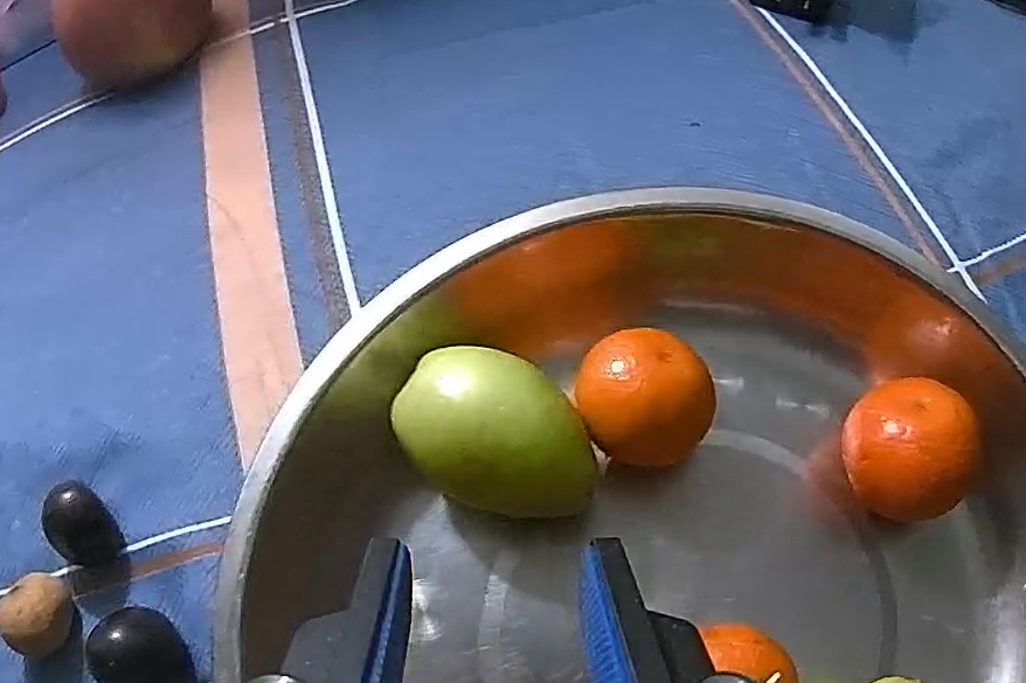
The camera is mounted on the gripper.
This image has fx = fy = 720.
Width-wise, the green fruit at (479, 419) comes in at 5.2 cm.
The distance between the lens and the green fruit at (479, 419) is 16.6 cm.
